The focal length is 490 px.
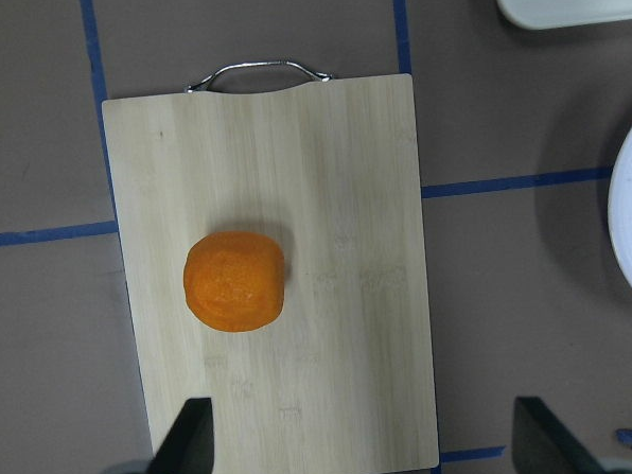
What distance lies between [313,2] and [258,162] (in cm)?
13.2

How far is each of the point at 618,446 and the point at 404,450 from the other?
19.6 centimetres

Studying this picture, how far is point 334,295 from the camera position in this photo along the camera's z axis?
16.11 inches

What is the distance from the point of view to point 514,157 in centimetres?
40.3

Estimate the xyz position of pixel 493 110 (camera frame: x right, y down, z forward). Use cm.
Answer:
(14.4, -10.2, 39.7)

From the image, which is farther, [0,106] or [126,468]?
[126,468]

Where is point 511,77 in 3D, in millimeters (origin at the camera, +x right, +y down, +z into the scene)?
(158, -128, 394)

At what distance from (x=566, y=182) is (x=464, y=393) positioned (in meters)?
0.20

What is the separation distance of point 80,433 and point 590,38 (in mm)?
540

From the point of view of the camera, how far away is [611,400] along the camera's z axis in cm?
43.3

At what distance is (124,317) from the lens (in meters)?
0.42

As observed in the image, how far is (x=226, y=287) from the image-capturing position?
333 mm

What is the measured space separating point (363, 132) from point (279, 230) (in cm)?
10.4

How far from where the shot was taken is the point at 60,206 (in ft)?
1.32

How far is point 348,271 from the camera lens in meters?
0.41

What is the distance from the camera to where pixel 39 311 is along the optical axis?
41.6cm

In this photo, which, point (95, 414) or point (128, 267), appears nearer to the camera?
point (128, 267)

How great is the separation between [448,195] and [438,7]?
0.15m

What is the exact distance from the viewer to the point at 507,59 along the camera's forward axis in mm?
392

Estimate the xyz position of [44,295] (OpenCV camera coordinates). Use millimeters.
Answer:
(-228, 49, 414)

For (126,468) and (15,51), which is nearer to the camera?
(15,51)
